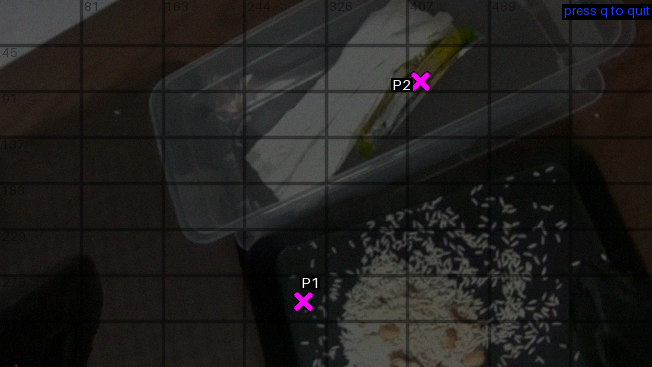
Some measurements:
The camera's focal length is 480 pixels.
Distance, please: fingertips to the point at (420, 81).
30.6 centimetres.

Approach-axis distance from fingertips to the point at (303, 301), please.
22.5 centimetres.

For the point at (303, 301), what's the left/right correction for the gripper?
Left by 2.3 centimetres.

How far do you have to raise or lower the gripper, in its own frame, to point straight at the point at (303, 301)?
Down by 22.6 centimetres.

